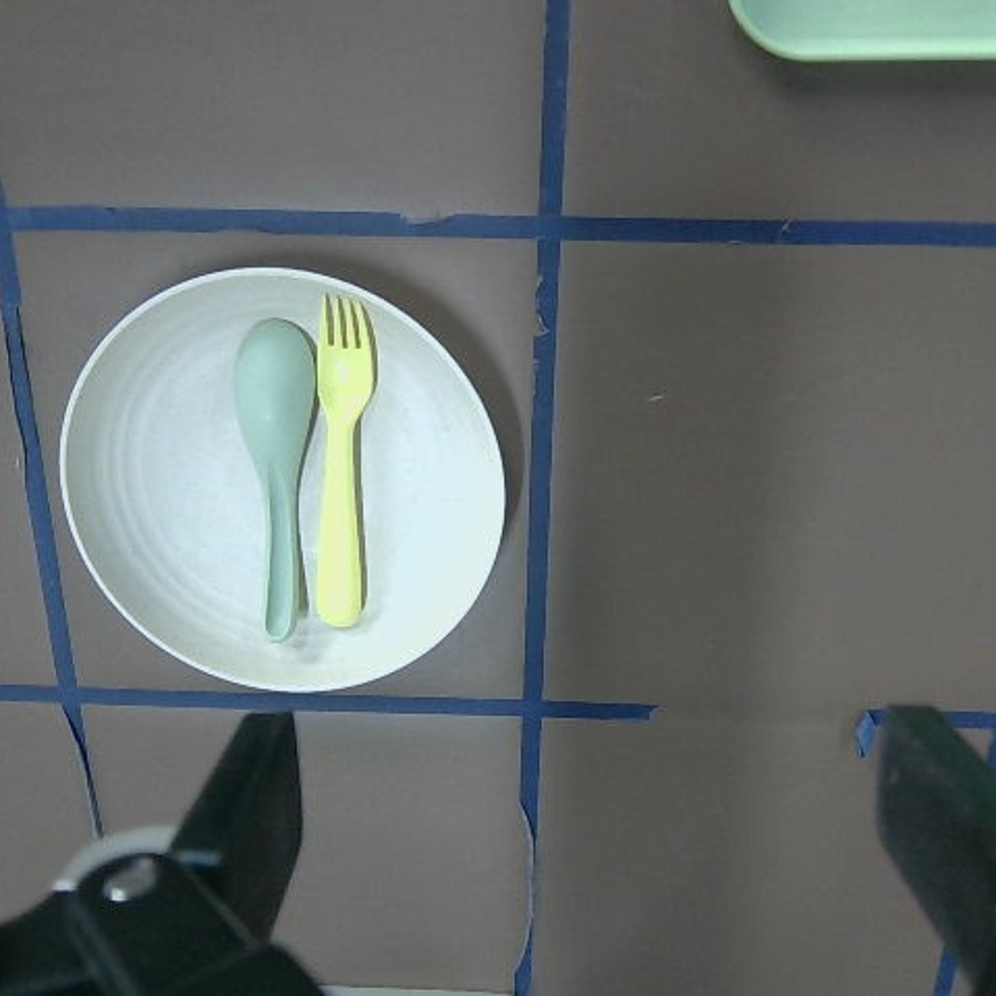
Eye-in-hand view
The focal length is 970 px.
How wide must the gripper open to fit around the plate at (x=160, y=488)? (Unit: centimeters) Roughly is fine. Just the number.
Answer:
19
Depth estimate for the plate at (x=160, y=488), please. (Unit: centimeters) Roughly is fine. Just the number.
Answer:
45
